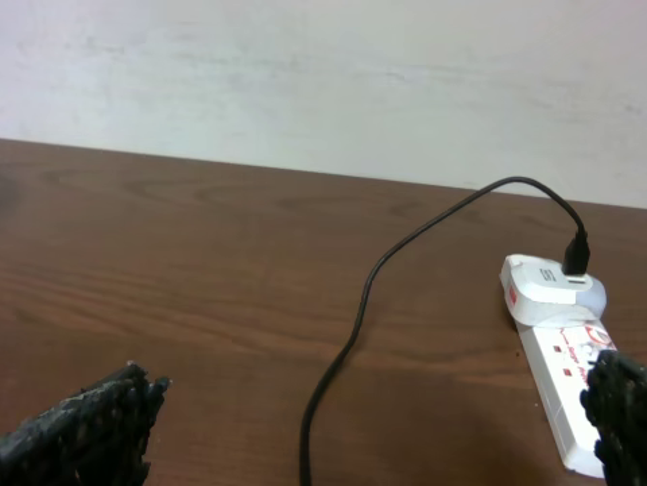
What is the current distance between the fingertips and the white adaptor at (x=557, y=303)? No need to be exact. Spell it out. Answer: two hundred seventy-one millimetres
